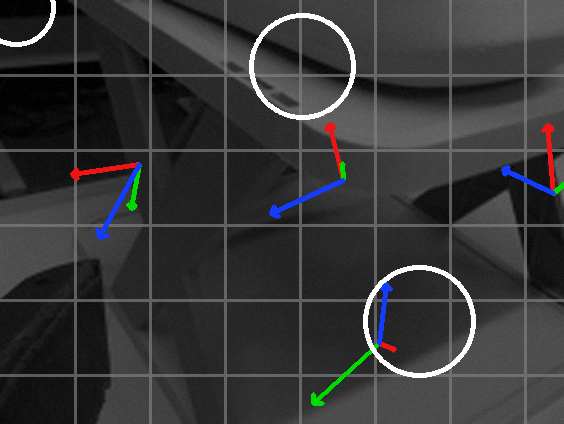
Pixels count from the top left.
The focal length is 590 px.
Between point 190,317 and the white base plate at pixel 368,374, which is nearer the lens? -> point 190,317
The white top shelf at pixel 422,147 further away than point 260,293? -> no
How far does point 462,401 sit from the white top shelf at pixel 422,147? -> roughly 19.5 cm
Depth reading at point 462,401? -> roughly 28.5 cm
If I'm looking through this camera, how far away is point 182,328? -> roughly 23.9 cm
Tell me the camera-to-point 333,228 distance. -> roughly 41.1 cm
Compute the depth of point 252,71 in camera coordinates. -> roughly 16.6 cm
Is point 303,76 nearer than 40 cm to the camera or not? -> yes
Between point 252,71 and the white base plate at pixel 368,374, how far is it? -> roughly 18.5 cm
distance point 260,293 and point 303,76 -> roughly 18.7 cm
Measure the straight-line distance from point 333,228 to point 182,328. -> roughly 19.1 cm
